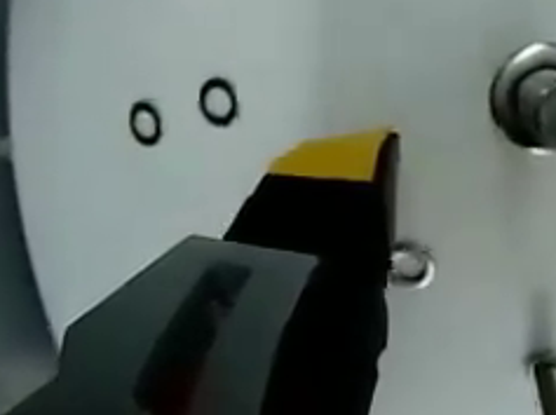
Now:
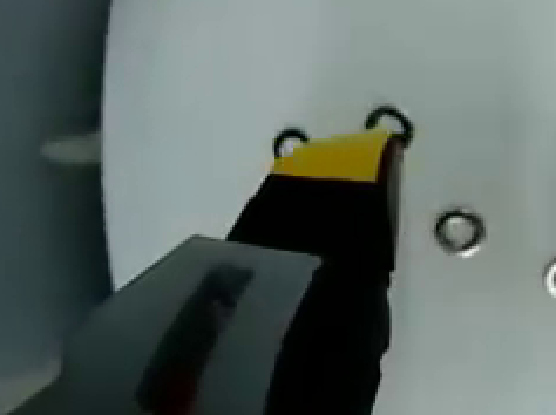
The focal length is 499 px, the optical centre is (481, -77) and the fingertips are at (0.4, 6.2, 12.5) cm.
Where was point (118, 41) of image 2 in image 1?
[20, 39]
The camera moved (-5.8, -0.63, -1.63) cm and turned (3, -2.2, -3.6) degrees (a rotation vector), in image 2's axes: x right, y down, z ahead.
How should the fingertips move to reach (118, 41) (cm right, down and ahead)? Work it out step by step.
Same point in image 1: (20, 39)
Lens distortion: too large to triangulate
Depth by eye ≈ 18.7 cm
Right of the camera ≈ -17.3 cm
Down from the camera ≈ 5.6 cm
Offset = (right, down, depth) - fingertips = (-17.3, 5.6, 18.7) - (0.4, 6.2, 12.5) = (-17.7, -0.6, 6.2) cm
Between the fingers? no
